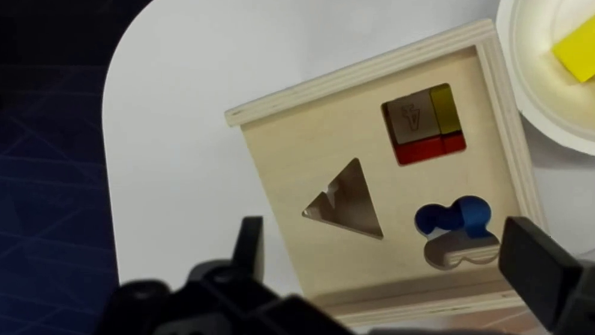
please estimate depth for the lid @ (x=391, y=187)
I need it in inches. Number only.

9.5

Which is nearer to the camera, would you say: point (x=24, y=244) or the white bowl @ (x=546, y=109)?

white bowl @ (x=546, y=109)

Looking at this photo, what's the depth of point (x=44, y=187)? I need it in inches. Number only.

61.4

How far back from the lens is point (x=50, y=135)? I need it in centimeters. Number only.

148.0

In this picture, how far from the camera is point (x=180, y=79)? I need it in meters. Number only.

0.400

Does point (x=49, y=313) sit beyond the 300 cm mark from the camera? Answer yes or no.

No

